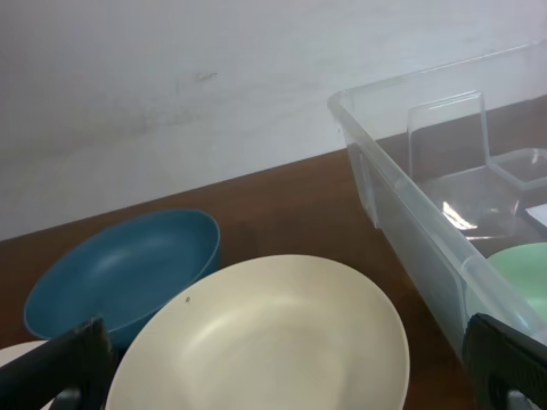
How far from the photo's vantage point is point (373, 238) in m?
0.400

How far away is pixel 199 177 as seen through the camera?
62.1 cm

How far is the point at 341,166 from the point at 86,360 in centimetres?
51.3

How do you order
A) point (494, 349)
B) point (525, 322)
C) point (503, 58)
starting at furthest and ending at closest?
1. point (503, 58)
2. point (525, 322)
3. point (494, 349)

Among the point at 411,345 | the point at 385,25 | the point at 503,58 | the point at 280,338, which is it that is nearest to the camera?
the point at 411,345

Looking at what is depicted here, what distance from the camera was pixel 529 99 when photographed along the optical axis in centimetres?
42.8

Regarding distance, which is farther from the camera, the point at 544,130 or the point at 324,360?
the point at 544,130

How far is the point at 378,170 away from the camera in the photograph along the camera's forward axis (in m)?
0.247

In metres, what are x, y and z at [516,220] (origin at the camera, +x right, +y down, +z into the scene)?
(0.244, 0.015, 0.356)

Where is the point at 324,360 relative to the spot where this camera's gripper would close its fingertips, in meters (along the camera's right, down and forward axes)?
(0.035, 0.086, 0.187)

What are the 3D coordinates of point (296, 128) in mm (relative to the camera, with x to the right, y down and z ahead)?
(38, -124, 598)

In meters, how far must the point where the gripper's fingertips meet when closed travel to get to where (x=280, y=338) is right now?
0.230

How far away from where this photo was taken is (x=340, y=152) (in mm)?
613

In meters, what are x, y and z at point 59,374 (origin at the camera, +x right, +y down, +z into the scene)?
(-0.043, 0.034, 0.076)

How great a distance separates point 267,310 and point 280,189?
252mm

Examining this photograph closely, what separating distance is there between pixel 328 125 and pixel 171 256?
1.054 feet

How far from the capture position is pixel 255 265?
33.2 cm

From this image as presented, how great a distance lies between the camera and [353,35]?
0.540 metres

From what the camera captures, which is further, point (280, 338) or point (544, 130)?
point (544, 130)

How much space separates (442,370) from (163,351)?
0.687 ft

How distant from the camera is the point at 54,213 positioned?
62.5cm

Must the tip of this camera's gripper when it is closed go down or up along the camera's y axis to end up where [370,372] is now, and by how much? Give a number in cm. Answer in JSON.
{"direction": "down", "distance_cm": 8.1}

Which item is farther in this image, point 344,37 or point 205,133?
point 205,133

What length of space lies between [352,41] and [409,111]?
0.183 metres

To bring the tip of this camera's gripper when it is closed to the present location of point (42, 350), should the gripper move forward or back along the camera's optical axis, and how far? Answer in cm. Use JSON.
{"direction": "back", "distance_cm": 1.9}

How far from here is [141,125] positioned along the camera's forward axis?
22.53 inches

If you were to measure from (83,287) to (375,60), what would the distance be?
0.507 m
